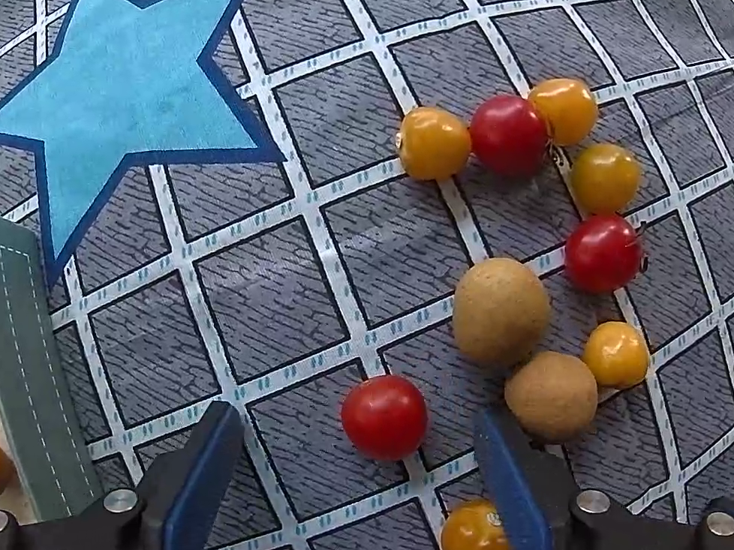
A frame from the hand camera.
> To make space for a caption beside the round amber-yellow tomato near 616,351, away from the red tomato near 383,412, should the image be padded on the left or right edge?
Right.
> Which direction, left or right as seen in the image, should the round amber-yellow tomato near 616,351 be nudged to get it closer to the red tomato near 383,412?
Left.
